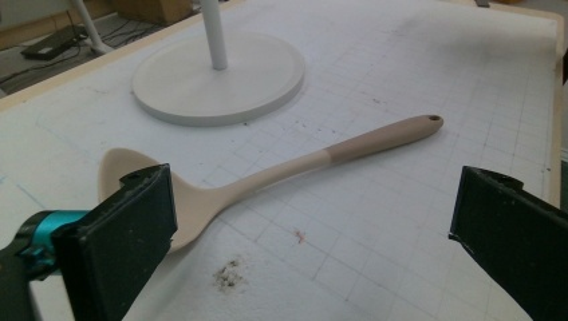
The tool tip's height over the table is ten centimetres.
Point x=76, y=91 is zero centimetres above the table.
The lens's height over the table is nineteen centimetres.
